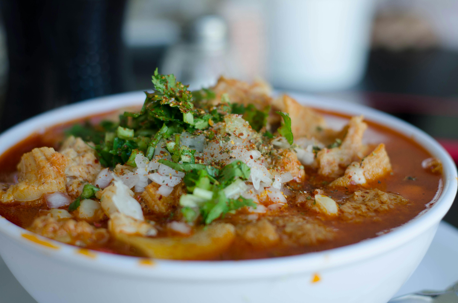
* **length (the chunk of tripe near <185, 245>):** 1.7 in
